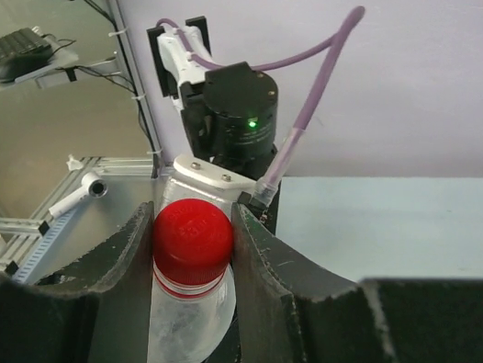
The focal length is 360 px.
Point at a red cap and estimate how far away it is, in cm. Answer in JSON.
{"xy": [192, 230], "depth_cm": 12.9}
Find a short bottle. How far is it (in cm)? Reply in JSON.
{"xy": [190, 342], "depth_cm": 21.1}
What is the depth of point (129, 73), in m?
0.846
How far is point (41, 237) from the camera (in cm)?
84.5
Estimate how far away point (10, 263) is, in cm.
77.8
